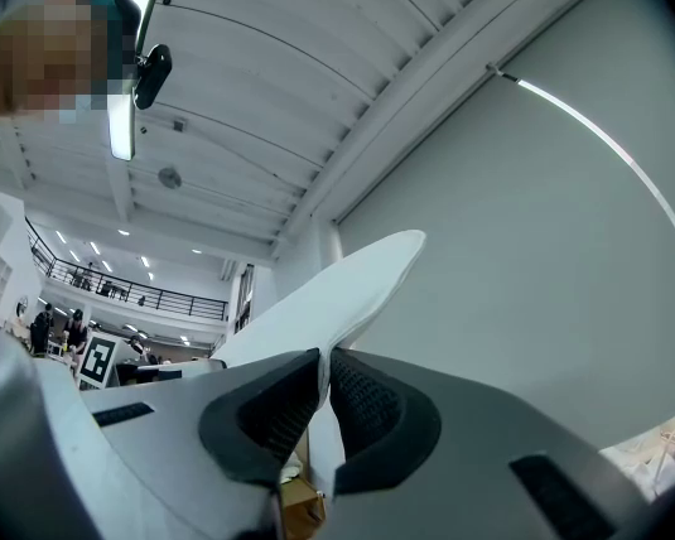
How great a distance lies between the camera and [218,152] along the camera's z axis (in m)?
1.20

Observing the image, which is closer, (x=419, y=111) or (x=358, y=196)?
(x=419, y=111)

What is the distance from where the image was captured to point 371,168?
4.140 ft

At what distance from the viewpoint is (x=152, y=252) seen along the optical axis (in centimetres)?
436.9

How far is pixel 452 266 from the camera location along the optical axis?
0.81 metres

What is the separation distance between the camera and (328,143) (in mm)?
1297

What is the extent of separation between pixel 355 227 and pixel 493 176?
1.00 meters

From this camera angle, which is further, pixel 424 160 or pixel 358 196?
pixel 358 196

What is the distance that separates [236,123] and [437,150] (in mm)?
1376

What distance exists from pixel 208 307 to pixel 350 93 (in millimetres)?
6864

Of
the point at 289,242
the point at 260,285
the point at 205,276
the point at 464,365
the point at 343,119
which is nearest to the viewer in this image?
the point at 464,365

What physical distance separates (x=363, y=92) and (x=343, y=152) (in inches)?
17.62

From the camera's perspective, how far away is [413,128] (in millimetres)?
993

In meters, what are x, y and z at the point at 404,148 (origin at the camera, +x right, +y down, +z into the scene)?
(0.464, -0.819, 1.111)

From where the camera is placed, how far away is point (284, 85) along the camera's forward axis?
0.88 m

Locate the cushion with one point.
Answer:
[328,293]

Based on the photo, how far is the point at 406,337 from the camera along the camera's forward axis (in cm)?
93.8

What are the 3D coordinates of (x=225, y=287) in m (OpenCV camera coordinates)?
(-3.948, 0.643, 6.075)
